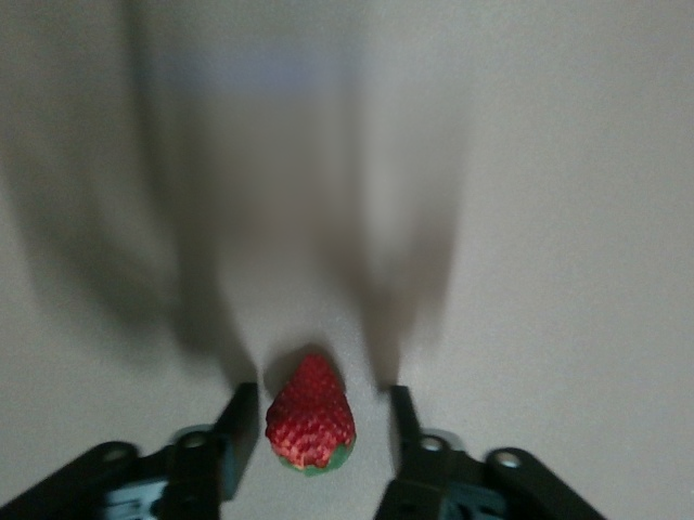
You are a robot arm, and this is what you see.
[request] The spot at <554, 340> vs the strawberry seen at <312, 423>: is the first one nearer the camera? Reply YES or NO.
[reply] NO
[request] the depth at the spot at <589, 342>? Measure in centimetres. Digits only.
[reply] 16.2
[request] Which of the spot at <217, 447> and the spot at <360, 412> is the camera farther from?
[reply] spot at <360, 412>
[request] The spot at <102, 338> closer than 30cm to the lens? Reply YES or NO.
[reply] YES
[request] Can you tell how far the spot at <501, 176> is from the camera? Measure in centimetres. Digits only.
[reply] 13.6
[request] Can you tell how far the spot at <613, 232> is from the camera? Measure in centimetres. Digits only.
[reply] 14.7
